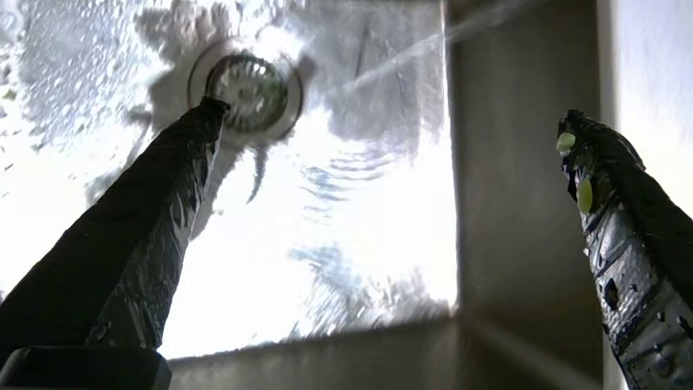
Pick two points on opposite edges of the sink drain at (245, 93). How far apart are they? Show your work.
Physical size ≈ 11.3 cm
Endpoints: (193, 72), (298, 115)
Size in pixels = √((298 − 193)² + (115 − 72)²) = 113 px
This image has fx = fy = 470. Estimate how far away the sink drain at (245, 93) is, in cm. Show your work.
Depth = focal length × physical size / size in pixels = 470 × 11.3 / 113 = 47.0 cm
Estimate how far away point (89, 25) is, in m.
0.426
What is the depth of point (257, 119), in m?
0.481
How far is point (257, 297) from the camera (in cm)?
48.4
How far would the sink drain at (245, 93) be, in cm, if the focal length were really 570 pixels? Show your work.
Depth = focal length × physical size / size in pixels = 570 × 11.3 / 113 = 57.0 cm
